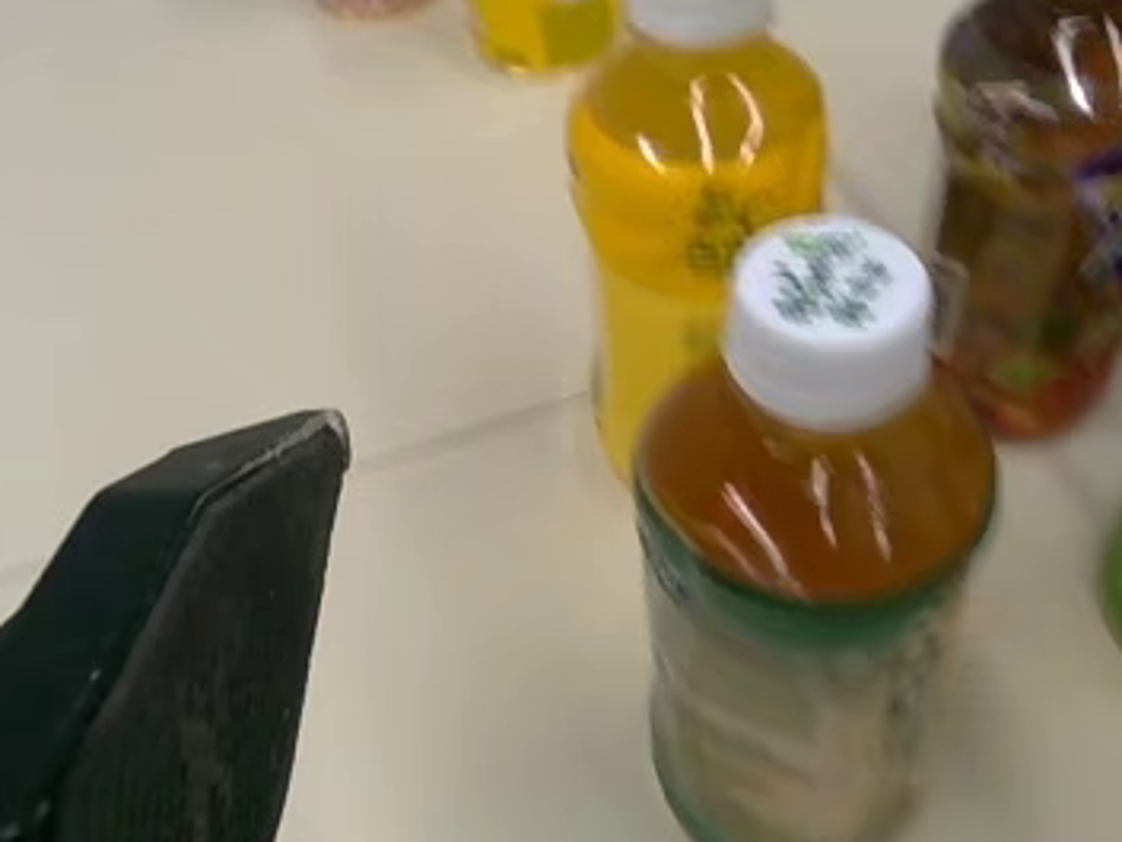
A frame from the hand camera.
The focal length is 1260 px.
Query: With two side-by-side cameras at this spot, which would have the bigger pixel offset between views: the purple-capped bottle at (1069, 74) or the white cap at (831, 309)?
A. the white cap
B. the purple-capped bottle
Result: A. the white cap
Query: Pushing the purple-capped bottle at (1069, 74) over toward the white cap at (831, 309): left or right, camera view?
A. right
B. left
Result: B. left
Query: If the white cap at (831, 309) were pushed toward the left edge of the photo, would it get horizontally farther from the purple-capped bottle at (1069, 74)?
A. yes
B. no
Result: A. yes
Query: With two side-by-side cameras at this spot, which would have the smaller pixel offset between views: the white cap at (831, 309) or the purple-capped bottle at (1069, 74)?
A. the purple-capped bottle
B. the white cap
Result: A. the purple-capped bottle
